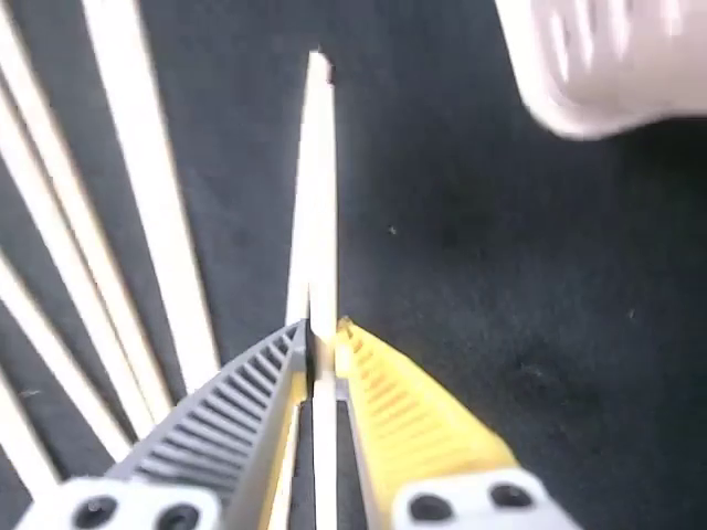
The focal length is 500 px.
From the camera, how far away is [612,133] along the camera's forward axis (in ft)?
0.455

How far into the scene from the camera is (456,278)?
6.04 inches

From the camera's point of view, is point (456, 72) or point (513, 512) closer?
point (513, 512)

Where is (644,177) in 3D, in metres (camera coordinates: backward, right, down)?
(-0.141, 0.085, -0.022)

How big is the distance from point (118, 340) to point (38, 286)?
3.2 centimetres

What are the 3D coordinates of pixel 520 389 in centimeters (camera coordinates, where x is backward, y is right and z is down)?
(-16.0, 5.7, 4.2)

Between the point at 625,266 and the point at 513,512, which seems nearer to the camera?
the point at 513,512

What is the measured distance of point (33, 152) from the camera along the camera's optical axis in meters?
0.156

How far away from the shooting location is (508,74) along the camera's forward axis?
0.138 metres

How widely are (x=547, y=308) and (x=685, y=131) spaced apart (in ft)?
0.200

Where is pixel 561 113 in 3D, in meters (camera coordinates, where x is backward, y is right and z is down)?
(-0.137, 0.060, -0.039)

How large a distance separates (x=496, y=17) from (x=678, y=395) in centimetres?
12.6

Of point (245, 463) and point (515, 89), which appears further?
point (515, 89)

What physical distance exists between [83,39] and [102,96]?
17mm

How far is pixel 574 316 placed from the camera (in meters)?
0.153

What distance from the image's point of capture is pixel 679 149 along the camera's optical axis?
138 millimetres

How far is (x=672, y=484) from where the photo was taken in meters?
0.163

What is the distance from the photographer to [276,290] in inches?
6.33

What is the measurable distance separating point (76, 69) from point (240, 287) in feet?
0.266

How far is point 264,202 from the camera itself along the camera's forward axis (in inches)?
6.08

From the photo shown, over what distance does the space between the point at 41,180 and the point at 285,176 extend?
0.076 metres
